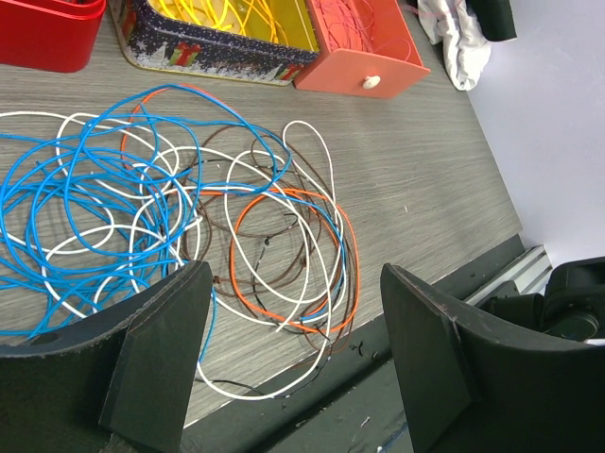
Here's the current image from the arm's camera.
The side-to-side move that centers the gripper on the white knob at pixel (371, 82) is 8.4 cm to the right.
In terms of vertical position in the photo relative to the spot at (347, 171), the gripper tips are further down.
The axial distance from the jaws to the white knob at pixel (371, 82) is 31.9 cm.
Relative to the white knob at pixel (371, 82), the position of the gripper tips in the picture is lower.
